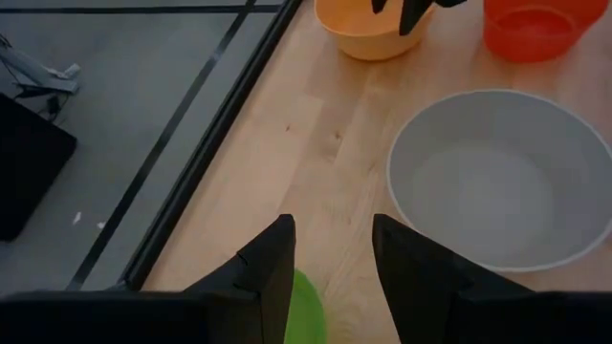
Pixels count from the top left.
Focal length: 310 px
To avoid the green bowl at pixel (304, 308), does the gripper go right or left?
right
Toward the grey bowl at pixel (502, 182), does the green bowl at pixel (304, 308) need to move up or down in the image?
up
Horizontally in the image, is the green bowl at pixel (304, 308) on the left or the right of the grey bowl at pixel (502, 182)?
left
